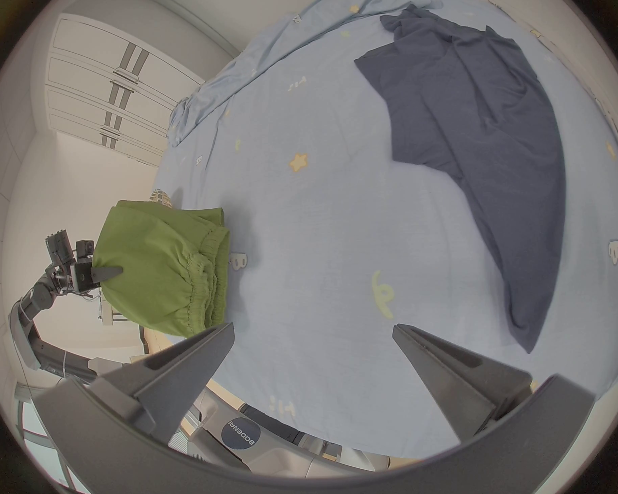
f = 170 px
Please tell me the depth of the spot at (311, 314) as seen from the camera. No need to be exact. ~22 centimeters
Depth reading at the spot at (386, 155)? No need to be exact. ~19 centimeters
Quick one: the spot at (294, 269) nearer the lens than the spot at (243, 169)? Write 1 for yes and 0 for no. 1
